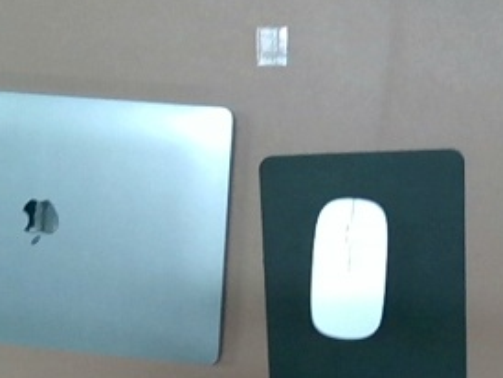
> How much does the mouse seen at 349,265 measure along its longest side? Use centimeters.
around 11.6 cm
> width of the mouse seen at 349,265? Use centimeters.
around 6.1 cm
> What depth does the camera see the mouse seen at 349,265 at? Use centimeters.
around 57.9 cm
